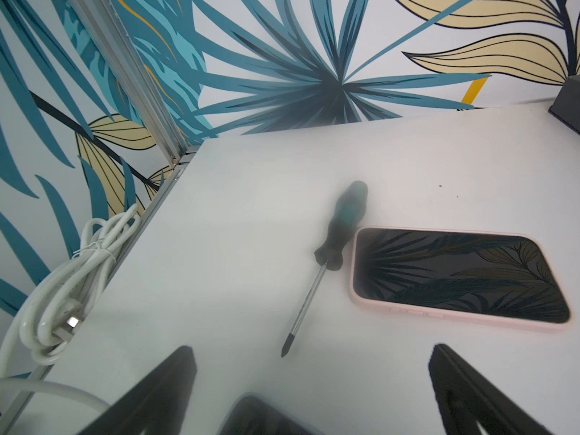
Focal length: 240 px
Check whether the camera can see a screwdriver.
yes
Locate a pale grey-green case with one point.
The camera can't see the pale grey-green case from here.
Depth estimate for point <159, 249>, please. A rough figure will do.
About 0.29 meters.
